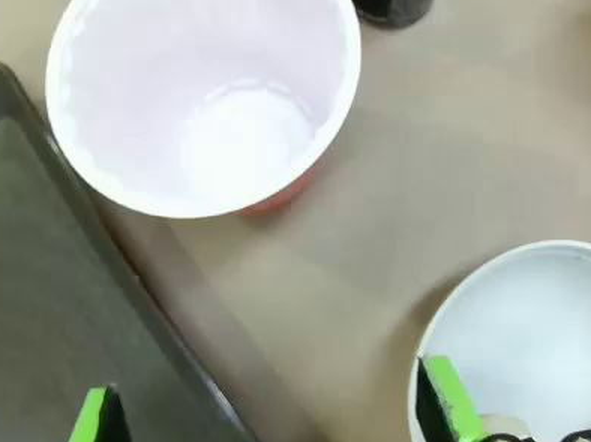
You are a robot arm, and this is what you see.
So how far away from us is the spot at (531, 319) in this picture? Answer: Approx. 0.22 meters
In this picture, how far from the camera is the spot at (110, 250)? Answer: Approx. 0.24 meters
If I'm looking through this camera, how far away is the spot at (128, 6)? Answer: Approx. 0.16 meters
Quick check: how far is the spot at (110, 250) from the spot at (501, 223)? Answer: Approx. 0.18 meters
